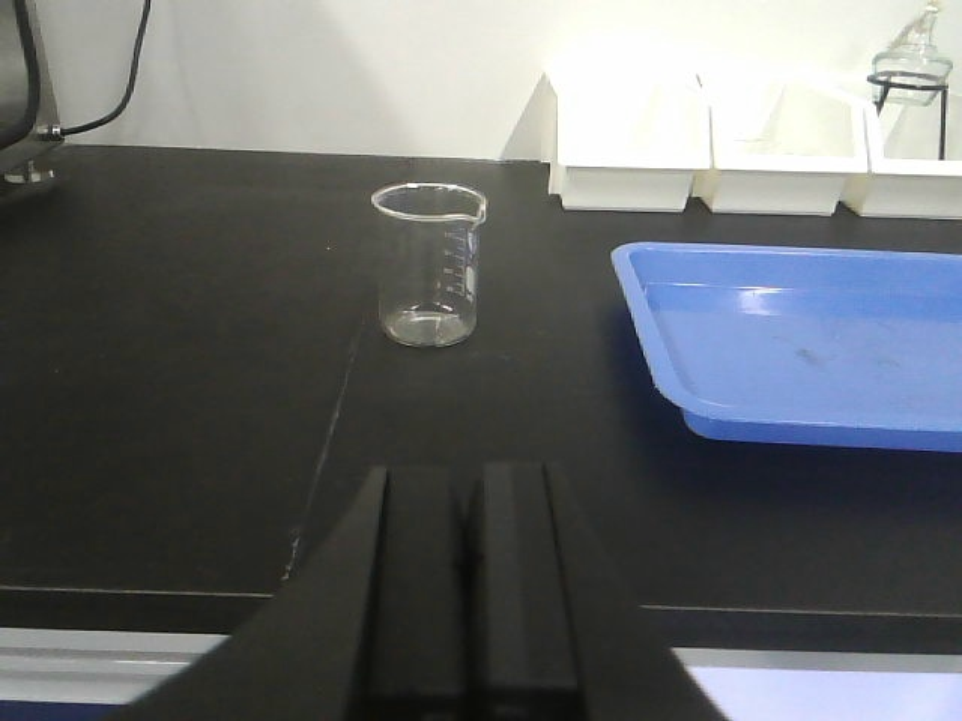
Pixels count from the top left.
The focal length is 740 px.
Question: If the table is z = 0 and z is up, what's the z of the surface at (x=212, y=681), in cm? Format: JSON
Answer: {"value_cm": 19.2}

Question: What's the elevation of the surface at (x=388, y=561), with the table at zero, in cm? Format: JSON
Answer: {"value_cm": 18.3}

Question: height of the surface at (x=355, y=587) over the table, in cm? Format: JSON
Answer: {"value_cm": 18.7}

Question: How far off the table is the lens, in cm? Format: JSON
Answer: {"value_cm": 25.1}

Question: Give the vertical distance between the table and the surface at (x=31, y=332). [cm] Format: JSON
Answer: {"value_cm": 0.0}

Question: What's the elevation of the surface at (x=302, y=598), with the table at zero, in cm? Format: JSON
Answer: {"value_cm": 18.8}

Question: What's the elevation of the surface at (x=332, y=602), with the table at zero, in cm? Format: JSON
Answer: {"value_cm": 18.8}

